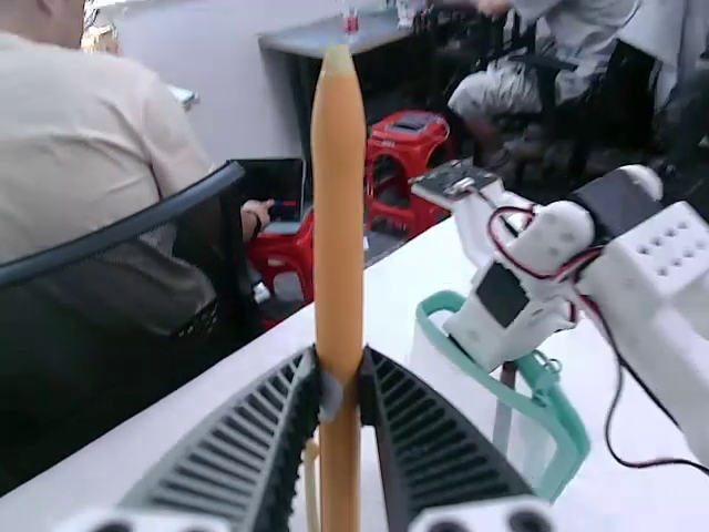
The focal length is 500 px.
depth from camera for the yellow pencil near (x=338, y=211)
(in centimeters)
The depth is 10.9 centimeters.
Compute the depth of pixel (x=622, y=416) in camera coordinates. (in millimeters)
Roughly 493 millimeters from the viewpoint.
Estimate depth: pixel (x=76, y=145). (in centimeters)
It's roughly 69.8 centimeters from the lens.
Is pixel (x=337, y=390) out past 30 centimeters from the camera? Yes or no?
no
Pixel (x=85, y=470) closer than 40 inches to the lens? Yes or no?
yes
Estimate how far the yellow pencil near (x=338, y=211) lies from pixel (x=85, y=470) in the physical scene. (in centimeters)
My estimate is 55.9 centimeters.
